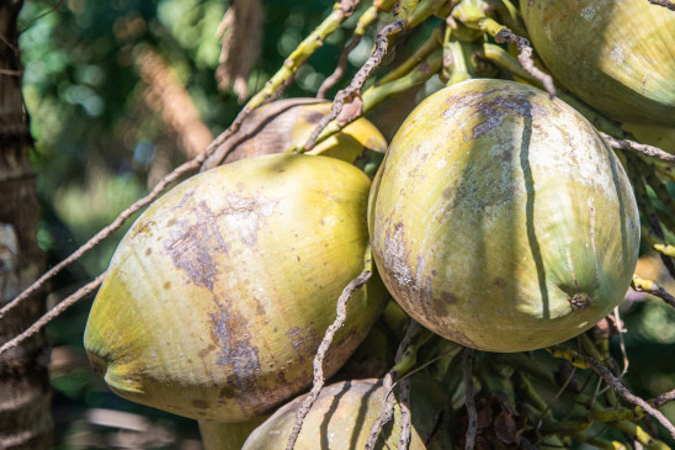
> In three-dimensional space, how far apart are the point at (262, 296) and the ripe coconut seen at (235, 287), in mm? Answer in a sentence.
The vector from the point at (262, 296) to the ripe coconut seen at (235, 287) has a length of 19 mm.
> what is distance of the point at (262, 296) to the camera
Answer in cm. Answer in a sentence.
From where the picture was taken, the point at (262, 296) is about 76.3 cm away.
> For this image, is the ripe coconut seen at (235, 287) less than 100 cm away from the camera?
yes
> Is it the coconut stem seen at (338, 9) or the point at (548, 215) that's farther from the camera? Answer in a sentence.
Given the coconut stem seen at (338, 9) and the point at (548, 215), the farther one from the lens is the coconut stem seen at (338, 9).
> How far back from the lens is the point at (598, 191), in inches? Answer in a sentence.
The range from the camera to the point at (598, 191) is 27.9 in.
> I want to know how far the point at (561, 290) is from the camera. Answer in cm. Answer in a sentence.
In camera coordinates, the point at (561, 290) has a depth of 69.4 cm.
